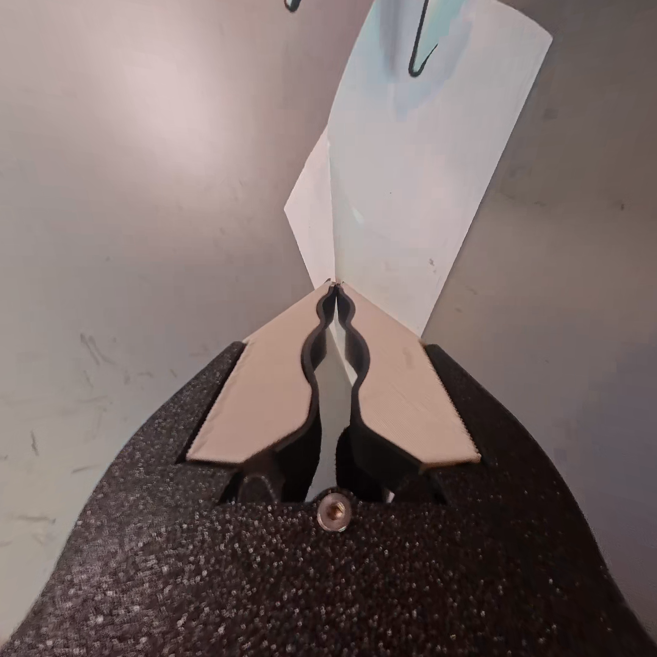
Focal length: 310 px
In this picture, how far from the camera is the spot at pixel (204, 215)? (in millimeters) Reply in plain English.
In this image, the depth of the spot at pixel (204, 215) is roughly 192 millimeters.
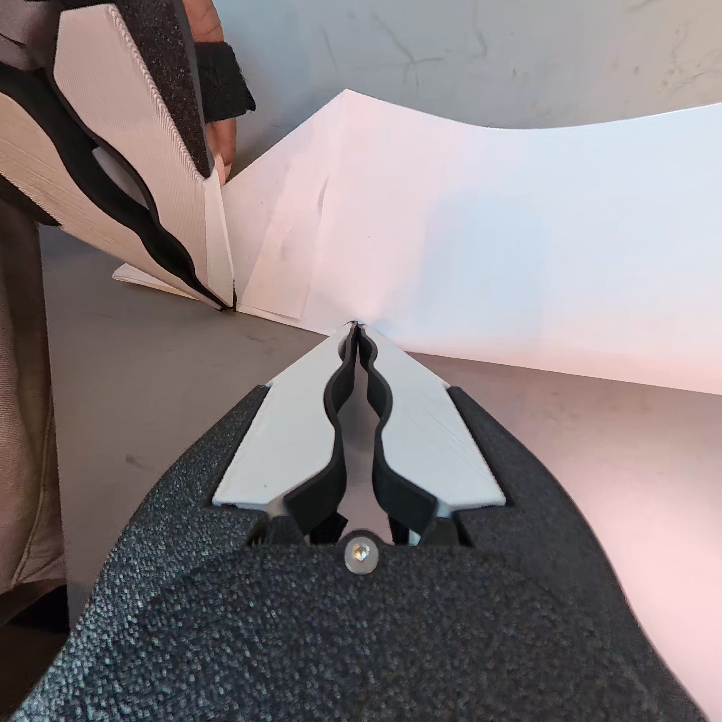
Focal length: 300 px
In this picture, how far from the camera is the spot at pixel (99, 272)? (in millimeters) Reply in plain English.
In this image, the depth of the spot at pixel (99, 272) is roughly 170 millimeters.
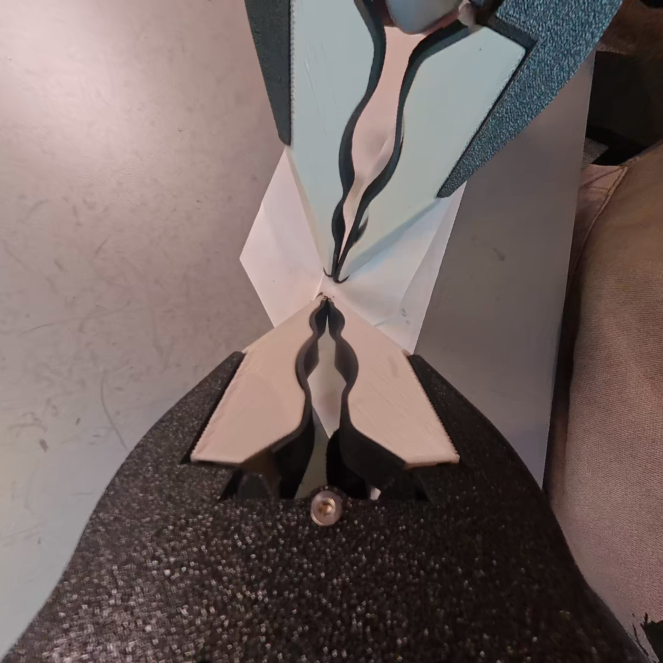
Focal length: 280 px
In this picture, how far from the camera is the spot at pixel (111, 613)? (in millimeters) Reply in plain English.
In this image, the depth of the spot at pixel (111, 613) is roughly 40 millimeters.
